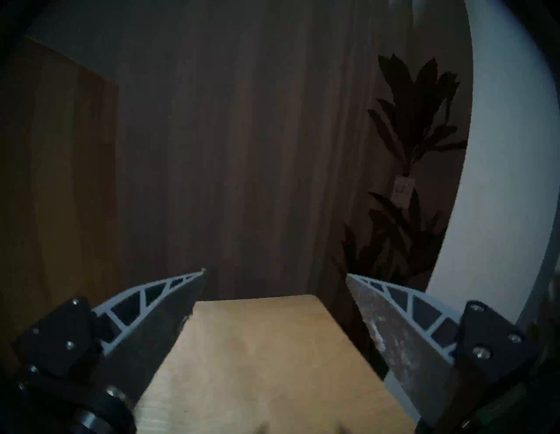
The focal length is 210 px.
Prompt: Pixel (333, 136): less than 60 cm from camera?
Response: No

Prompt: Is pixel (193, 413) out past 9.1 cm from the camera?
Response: Yes

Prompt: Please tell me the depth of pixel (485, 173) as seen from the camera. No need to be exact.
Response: Roughly 32 cm

